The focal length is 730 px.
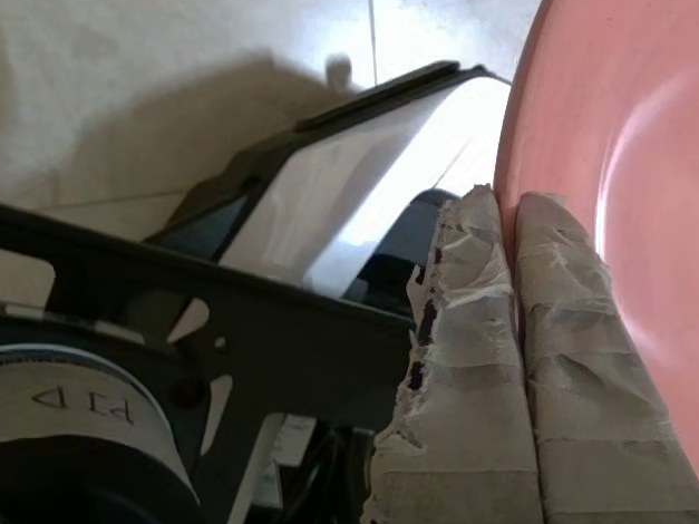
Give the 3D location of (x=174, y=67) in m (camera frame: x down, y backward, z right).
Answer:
(-0.172, -0.664, -0.151)

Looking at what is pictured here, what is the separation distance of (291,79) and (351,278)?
27.3 centimetres

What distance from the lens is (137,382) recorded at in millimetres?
241

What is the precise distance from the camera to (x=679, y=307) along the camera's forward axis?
0.557ft

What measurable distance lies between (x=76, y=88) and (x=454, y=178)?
338mm

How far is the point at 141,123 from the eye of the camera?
26.22 inches

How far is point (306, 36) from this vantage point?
2.282 ft

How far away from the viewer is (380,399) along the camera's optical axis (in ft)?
0.978

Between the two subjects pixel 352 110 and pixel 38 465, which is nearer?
pixel 38 465

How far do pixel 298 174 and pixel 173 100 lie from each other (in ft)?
0.760

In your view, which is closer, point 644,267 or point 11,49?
point 644,267

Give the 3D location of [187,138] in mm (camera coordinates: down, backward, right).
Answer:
(-112, -682, -144)

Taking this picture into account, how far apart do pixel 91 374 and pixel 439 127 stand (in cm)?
34.0

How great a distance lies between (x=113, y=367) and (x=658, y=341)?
0.535 ft

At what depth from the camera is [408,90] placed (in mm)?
510

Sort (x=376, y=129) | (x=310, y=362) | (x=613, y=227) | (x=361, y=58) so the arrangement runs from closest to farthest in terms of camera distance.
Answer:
(x=613, y=227) → (x=310, y=362) → (x=376, y=129) → (x=361, y=58)

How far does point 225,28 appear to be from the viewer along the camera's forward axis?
0.670 metres

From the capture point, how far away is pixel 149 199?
68.4 centimetres

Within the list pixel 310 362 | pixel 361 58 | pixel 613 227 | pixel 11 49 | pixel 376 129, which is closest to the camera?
pixel 613 227

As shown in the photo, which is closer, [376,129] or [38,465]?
[38,465]

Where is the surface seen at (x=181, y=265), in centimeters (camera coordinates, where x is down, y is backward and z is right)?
(0.1, -26.5, -5.8)

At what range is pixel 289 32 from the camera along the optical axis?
0.689 meters

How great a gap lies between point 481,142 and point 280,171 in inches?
5.77
